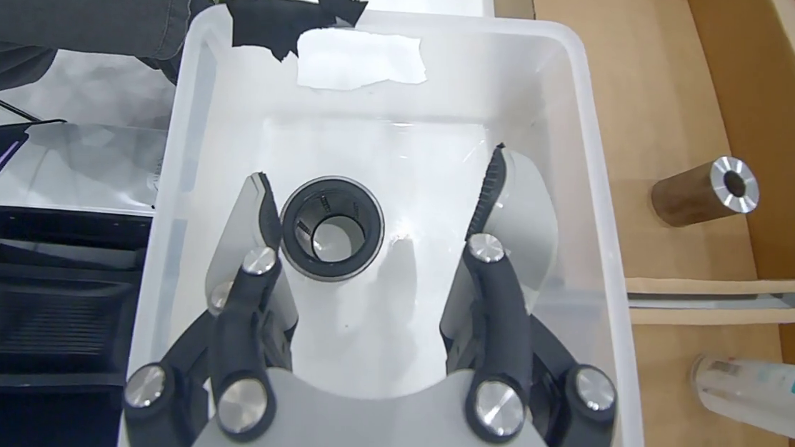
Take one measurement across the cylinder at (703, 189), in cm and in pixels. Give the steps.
Actual span: about 3.7 cm
Edge pixels: (699, 165), (710, 220)
Span in pixels = sqrt((710 - 699)^2 + (220 - 165)^2) = 56 px
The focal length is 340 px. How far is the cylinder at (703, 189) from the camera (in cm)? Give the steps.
Distance = focal length * actual span / span in pixels = 340 * 3.7 / 56 = 22.5 cm
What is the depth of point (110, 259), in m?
0.568
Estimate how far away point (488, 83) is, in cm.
21.7
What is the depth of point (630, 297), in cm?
17.1
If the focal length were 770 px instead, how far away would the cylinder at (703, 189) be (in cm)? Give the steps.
Distance = focal length * actual span / span in pixels = 770 * 3.7 / 56 = 50.9 cm
